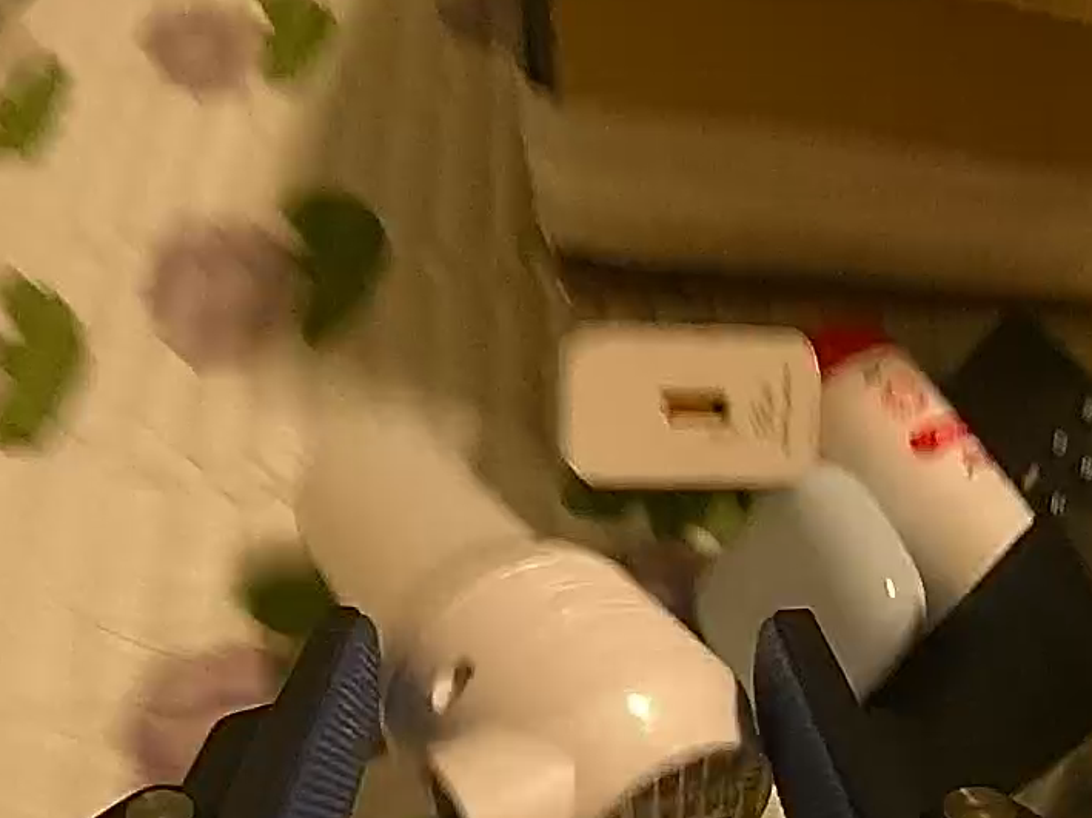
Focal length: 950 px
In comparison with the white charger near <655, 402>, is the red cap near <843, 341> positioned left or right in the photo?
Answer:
Right
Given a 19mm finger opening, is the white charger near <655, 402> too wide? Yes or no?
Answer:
Yes
